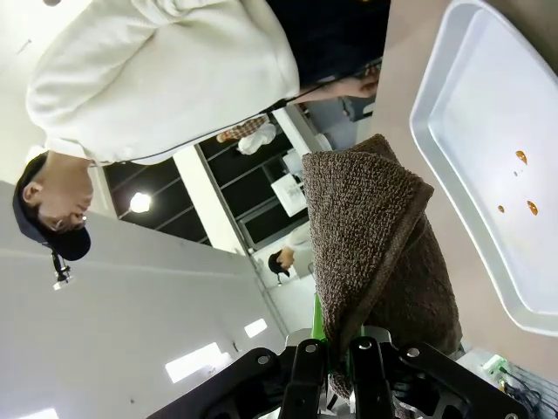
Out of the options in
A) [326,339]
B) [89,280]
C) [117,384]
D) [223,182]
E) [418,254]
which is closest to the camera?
[326,339]

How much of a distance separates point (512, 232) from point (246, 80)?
490 mm

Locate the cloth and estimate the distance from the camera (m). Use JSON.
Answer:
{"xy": [375, 244], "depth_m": 0.114}

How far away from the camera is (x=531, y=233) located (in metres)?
0.289

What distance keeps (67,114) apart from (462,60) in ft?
1.969

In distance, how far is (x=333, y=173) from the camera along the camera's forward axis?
13.1 cm

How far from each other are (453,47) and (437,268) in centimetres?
26.1

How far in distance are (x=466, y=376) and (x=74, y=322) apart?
224.3cm

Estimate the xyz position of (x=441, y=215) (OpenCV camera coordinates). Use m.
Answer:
(0.311, -0.005, 0.539)

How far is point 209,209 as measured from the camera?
18.889 feet

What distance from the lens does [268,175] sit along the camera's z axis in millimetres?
5945

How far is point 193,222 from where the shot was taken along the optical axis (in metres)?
5.738

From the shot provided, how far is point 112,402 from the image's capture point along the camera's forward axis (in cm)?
161.8

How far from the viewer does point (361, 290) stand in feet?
0.369

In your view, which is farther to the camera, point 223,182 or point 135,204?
point 223,182

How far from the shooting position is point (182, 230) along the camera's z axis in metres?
5.717

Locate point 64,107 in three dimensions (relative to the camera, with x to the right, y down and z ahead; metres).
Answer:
(-0.366, -0.191, 0.446)

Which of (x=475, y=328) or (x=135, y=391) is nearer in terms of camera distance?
(x=475, y=328)
